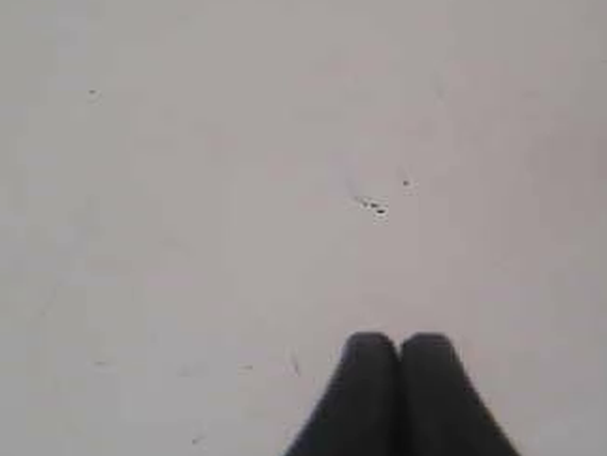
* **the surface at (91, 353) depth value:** 29.4cm.
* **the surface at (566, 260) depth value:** 28.7cm.
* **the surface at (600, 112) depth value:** 33.5cm.
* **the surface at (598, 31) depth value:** 37.1cm.
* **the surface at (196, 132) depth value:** 36.5cm.
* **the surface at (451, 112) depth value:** 34.9cm.
